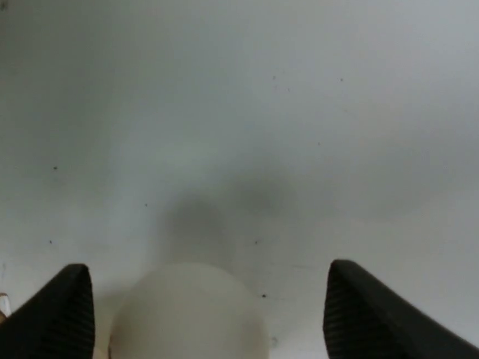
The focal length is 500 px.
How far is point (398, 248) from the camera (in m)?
0.149
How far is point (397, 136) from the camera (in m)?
0.148
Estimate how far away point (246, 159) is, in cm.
14.6
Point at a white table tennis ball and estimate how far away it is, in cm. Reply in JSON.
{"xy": [189, 316], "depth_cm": 14.7}
